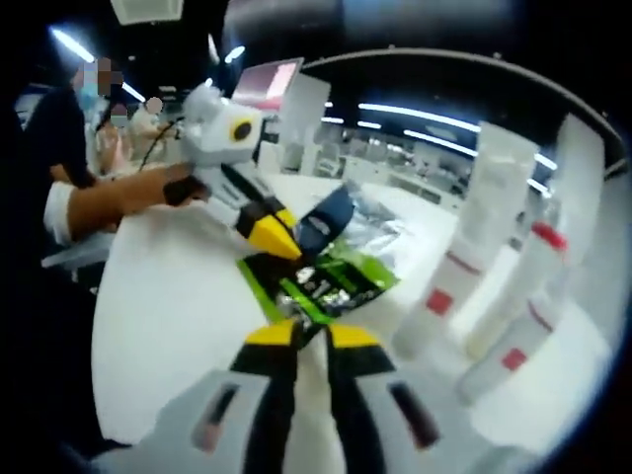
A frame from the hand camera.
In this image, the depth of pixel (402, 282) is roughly 22cm.
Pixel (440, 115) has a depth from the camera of 334cm.
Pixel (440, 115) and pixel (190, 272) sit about 504cm from each other.
